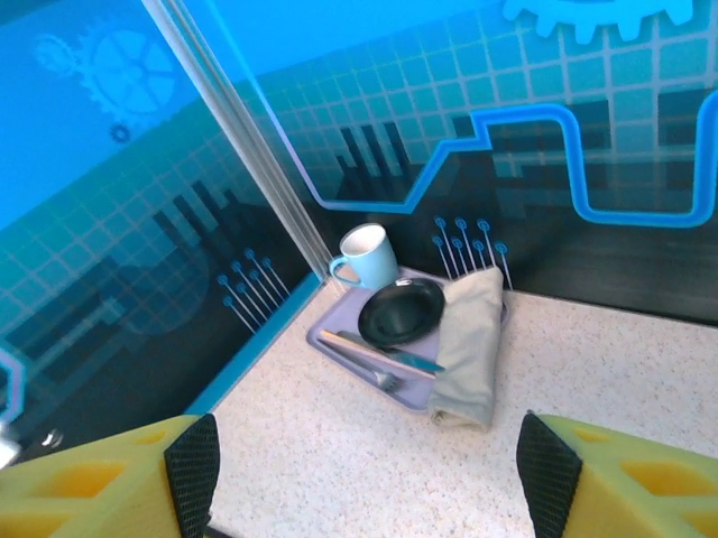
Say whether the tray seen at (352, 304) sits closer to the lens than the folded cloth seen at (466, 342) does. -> no
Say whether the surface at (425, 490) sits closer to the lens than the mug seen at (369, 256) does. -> yes
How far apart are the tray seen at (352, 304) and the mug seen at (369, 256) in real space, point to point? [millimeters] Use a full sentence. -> The distance separating the tray seen at (352, 304) and the mug seen at (369, 256) is roughly 113 mm.
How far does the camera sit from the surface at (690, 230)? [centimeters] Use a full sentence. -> The z-distance from the camera to the surface at (690, 230) is 46 cm.
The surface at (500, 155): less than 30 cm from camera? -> no
